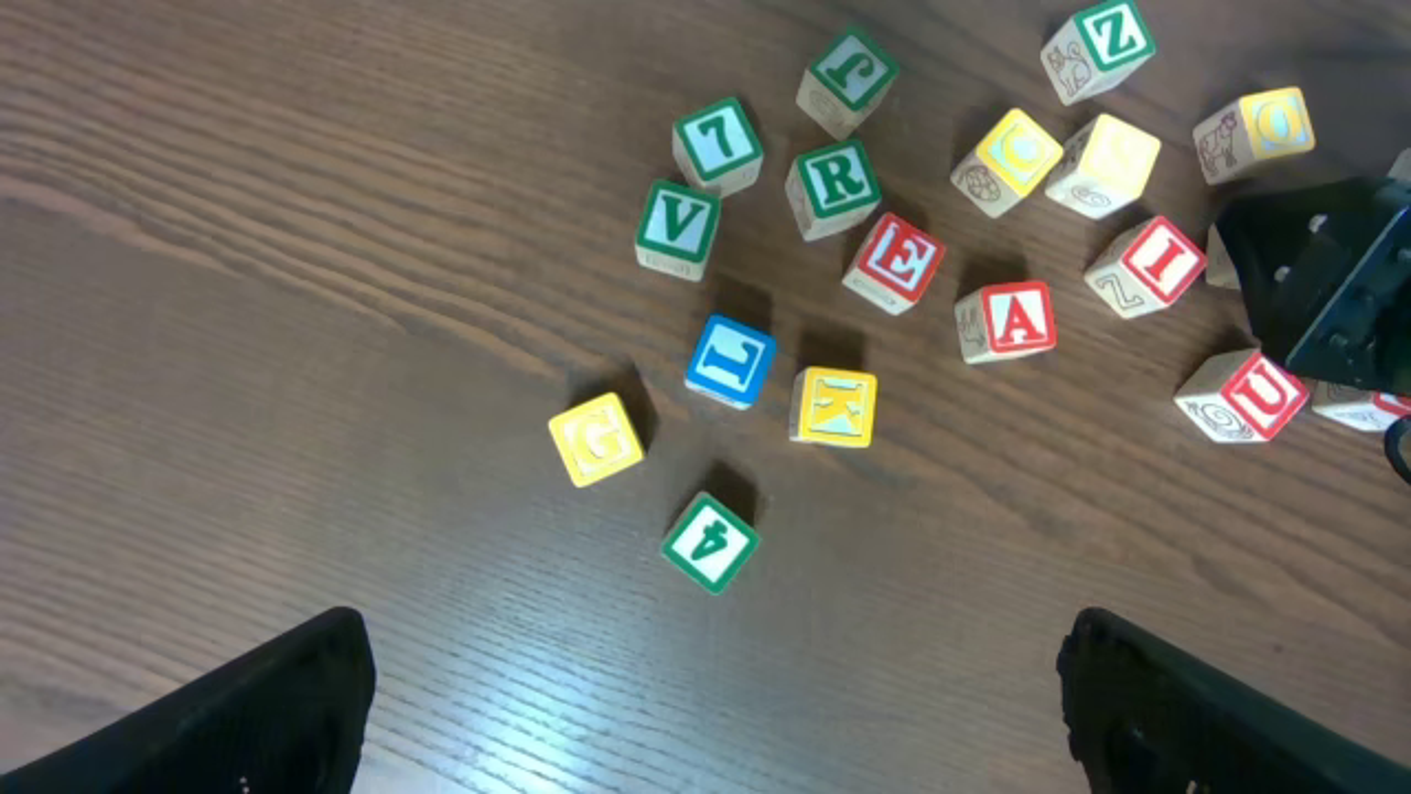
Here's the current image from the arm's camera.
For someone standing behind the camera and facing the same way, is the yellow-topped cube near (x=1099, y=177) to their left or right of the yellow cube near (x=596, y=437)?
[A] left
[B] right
[B] right
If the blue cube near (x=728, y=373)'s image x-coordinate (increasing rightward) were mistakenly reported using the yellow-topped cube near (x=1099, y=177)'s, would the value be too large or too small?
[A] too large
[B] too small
[A] too large
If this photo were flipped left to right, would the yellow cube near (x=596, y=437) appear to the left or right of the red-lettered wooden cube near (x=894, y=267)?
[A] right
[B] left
[A] right
